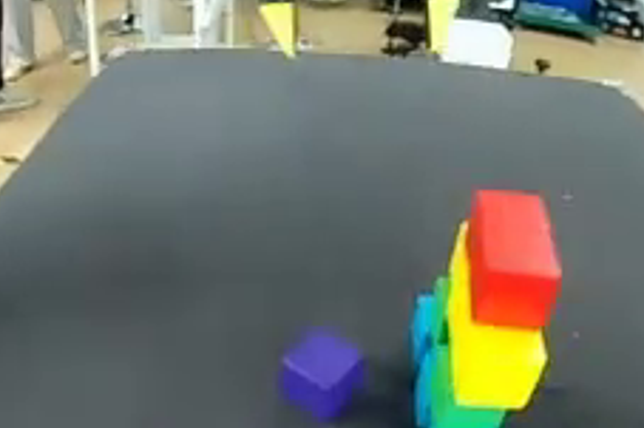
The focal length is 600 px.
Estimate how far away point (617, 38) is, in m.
4.154
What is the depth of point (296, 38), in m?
0.361
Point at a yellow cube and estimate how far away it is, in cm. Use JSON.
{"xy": [495, 364], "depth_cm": 23.4}
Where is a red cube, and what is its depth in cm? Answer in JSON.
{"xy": [514, 265], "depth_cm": 22.7}
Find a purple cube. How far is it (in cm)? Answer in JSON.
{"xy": [324, 367], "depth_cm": 29.0}
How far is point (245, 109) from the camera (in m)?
0.574
